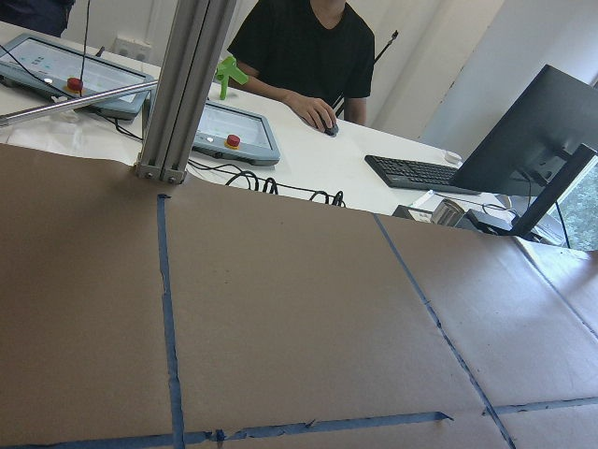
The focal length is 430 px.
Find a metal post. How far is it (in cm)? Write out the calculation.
Pixel: (200, 25)
Edges: (159, 80), (206, 93)
Size in the image = √((206 − 159)² + (93 − 80)²) = 49 px
True size ≈ 5.8 cm
Depth = focal length × true size ÷ size in the image = 430 × 5.8 ÷ 49 = 50.9 cm
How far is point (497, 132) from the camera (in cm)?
94.5
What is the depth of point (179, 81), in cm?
54.1
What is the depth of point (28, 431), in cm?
32.9
